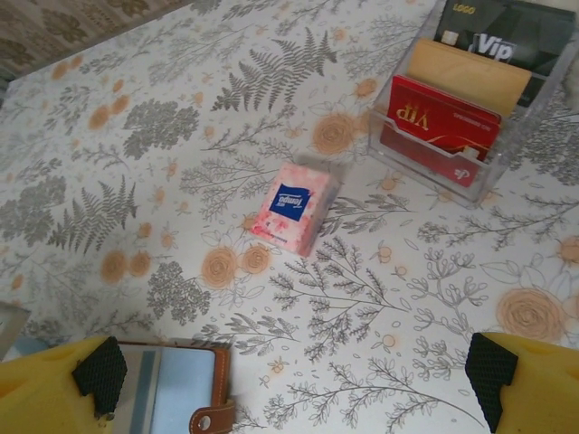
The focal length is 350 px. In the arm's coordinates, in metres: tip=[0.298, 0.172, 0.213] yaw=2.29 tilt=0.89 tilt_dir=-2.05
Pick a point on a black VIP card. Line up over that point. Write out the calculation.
Black VIP card: at (519, 33)
Spot straight below the gripper: (404, 351)
Gap right in the picture ≈ 0.110 m
Gap up in the picture ≈ 0.200 m
Picture right, in the arm's axes = (cos(yaw), sin(yaw)) = (cos(2.29), sin(2.29)) = (-0.659, 0.752)
Picture up, in the arm's axes = (-sin(yaw), cos(yaw)) = (-0.752, -0.659)
Move = gap right × picture right + gap up × picture up = 0.110 × (-0.659, 0.752) + 0.200 × (-0.752, -0.659) = (-0.223, -0.049) m
New position = tip + move = (0.298, 0.172) + (-0.223, -0.049) = (0.075, 0.123) m
Length of the move = √((-0.223)² + (-0.049)²) = 0.228 m
Lined up to begin with (within 0.02 m)? 0.228 ≥ 0.02, so no
